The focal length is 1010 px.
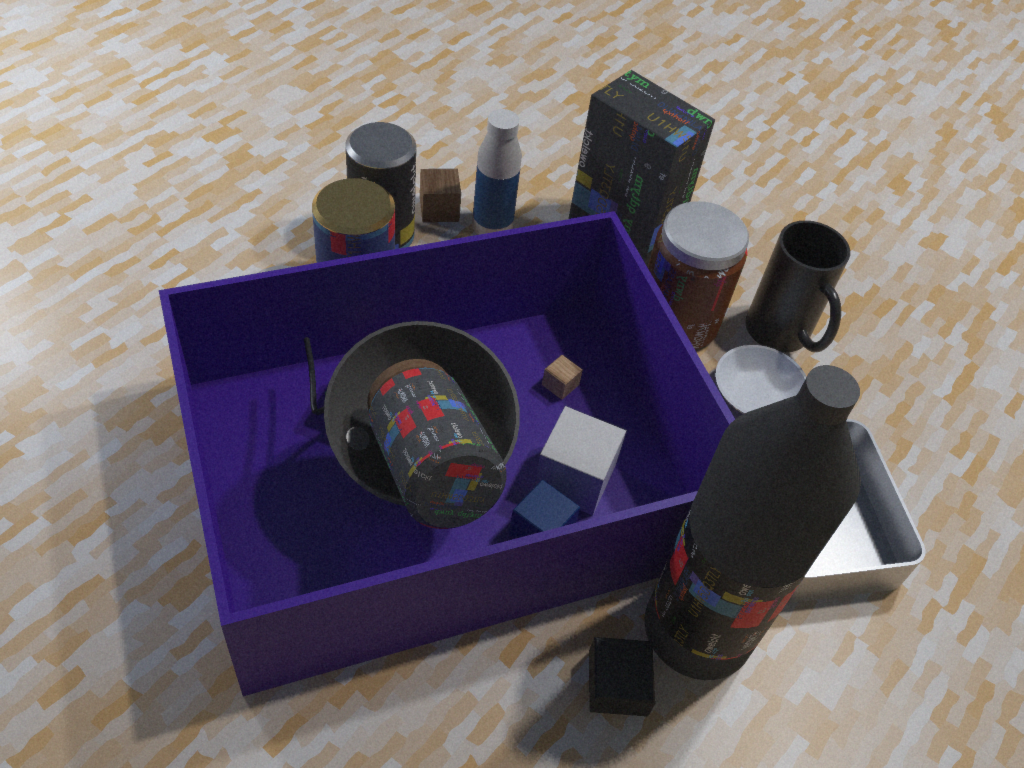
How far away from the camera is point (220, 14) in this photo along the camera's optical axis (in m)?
1.25

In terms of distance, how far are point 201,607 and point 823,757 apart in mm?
480

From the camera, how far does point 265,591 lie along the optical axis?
0.78m

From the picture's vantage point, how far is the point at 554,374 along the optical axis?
0.91 m

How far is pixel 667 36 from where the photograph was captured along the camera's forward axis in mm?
1316

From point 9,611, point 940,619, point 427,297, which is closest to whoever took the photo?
point 9,611

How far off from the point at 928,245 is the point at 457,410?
65.6 centimetres

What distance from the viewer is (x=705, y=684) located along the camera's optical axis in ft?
2.53

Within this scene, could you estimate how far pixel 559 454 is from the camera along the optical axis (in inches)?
32.29

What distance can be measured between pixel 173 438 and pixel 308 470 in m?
0.12

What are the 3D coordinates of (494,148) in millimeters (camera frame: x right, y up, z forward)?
(-17, 225, 966)

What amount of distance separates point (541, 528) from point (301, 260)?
39.5cm

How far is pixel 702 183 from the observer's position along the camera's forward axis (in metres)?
1.14

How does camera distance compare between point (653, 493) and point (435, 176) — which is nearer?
point (653, 493)

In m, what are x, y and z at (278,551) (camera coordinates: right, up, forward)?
(-0.186, -0.133, 0.804)

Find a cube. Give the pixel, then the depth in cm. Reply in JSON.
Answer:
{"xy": [580, 457], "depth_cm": 82.0}

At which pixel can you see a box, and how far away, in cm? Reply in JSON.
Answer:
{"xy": [639, 156], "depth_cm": 94.2}

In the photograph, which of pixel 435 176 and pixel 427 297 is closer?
pixel 427 297

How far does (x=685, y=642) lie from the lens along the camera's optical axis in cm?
74.0
